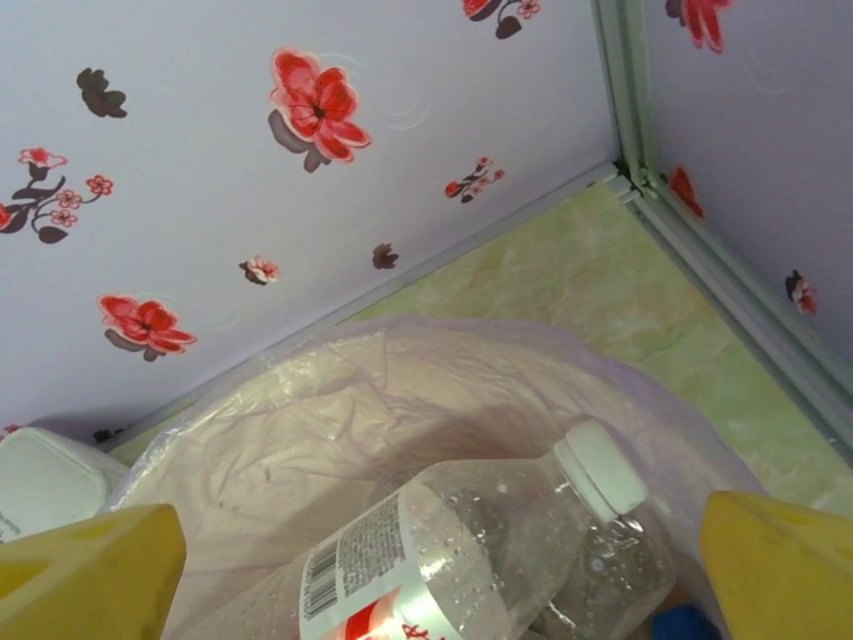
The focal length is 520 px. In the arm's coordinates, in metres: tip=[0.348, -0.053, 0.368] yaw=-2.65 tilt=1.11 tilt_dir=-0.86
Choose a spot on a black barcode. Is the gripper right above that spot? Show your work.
Black barcode: at (321, 594)
Going straight down, the gripper lands at: (590, 612)
Offset right in the image ~ -0.079 m
Offset up in the image ~ 0.004 m
Image right, in the arm's axes = (cos(yaw), sin(yaw)) = (cos(-2.65), sin(-2.65)) = (-0.882, -0.472)
Image up, in the arm's axes = (-sin(yaw), cos(yaw)) = (0.472, -0.882)
Move = offset right * image right + offset up * image up = -0.079 * (-0.882, -0.472) + 0.004 * (0.472, -0.882) = (0.072, 0.034) m
New position = tip + move = (0.348, -0.053) + (0.072, 0.034) = (0.420, -0.019) m
Distance to move = sqrt(0.072**2 + 0.034**2) = 0.080 m
Lined up (within 0.02 m)? 0.080 >= 0.02, so no
